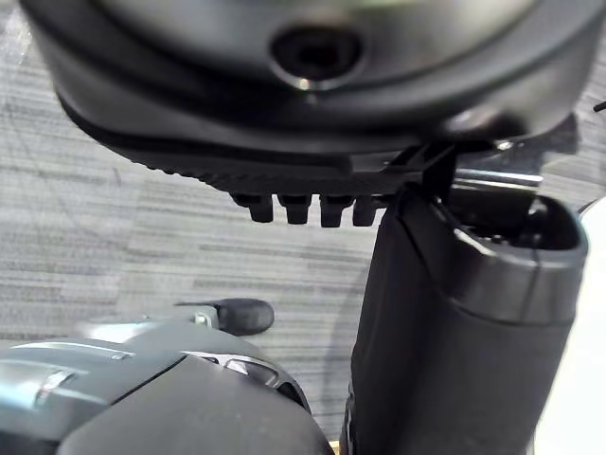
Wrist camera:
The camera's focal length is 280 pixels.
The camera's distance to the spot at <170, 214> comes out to fifty-six centimetres.
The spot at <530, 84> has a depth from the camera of four centimetres.
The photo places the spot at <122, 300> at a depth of fifty-one centimetres.
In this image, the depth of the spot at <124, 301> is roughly fifty-one centimetres.
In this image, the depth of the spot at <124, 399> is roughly seven centimetres.
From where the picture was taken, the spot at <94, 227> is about fifty-two centimetres away.
